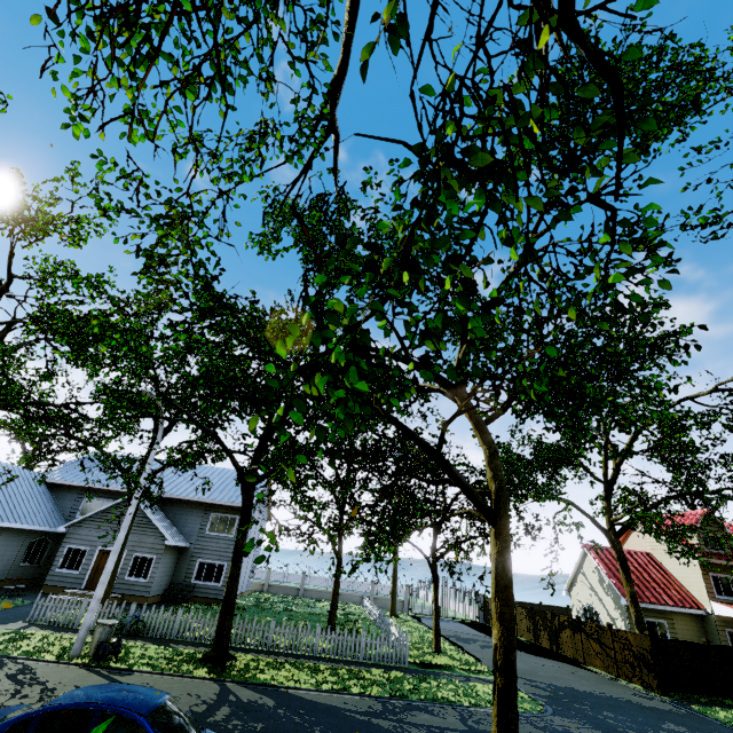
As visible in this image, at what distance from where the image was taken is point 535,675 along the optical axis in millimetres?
17531

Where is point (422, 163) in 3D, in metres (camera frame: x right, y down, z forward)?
(0.31, -1.15, 2.08)

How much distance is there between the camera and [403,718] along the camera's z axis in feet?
34.5

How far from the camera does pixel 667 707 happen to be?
14.9m

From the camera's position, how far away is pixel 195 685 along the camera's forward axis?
11.1 metres

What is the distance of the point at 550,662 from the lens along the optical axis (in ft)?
68.6

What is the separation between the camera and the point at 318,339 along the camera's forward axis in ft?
7.30

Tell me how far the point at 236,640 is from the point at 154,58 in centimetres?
1946

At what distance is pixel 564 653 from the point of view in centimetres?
2344

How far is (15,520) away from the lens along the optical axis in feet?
68.5

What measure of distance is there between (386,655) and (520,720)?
20.0 ft

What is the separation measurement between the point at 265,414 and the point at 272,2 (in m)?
4.21

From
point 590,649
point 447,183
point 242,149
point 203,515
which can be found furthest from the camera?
point 203,515

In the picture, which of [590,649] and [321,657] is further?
[590,649]

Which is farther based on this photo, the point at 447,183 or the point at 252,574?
the point at 252,574

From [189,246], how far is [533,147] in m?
4.02

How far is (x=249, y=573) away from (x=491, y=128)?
35.8 meters

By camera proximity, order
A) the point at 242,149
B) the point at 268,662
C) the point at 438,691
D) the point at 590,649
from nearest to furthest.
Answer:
the point at 242,149
the point at 438,691
the point at 268,662
the point at 590,649

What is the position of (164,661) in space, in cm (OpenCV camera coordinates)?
(-702, 1025, 1273)

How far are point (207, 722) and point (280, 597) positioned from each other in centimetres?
2627

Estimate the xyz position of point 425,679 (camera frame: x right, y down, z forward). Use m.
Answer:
(2.30, 12.23, 14.31)

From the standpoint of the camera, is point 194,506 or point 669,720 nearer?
point 669,720

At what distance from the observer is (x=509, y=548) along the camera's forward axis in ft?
20.3
